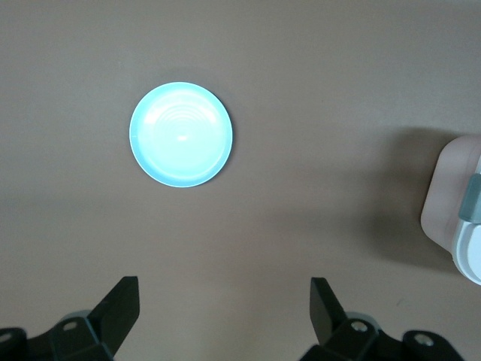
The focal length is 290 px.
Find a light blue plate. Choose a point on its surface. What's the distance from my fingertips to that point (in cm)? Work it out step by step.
Where the fingertips would meet: at (224, 293), depth ≈ 16.4 cm
Light blue plate: at (181, 127), depth ≈ 52.7 cm
Ahead = object depth − fingertip depth = 52.7 − 16.4 = 36.3 cm
Right of the fingertips ≈ -10.1 cm
Down from the fingertips ≈ -16.4 cm
Total distance = √(ahead² + right² + down²) = √(36.3² + (-10.1)² + (-16.4)²) = 41.1 cm
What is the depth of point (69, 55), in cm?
52.2
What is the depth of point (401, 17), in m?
0.489
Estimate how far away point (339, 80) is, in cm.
51.0
